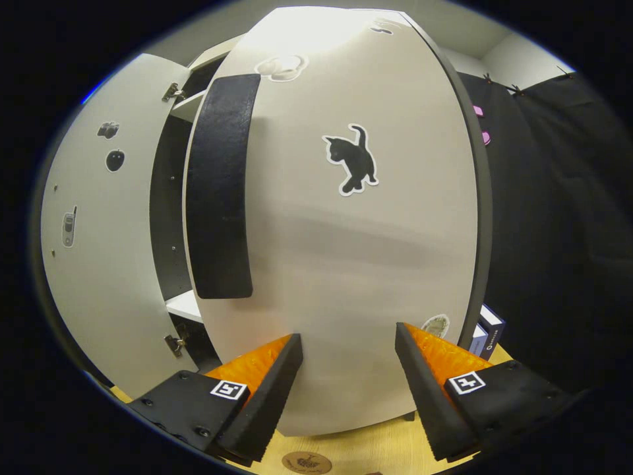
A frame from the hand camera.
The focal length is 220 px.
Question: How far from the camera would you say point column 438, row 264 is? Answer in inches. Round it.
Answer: 6 in

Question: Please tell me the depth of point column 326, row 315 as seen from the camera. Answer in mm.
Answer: 152 mm

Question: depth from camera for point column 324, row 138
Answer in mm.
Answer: 137 mm

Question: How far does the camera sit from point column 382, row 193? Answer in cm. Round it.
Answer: 14 cm

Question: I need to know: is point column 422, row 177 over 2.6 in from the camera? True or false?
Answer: true

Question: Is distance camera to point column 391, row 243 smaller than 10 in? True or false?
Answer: true

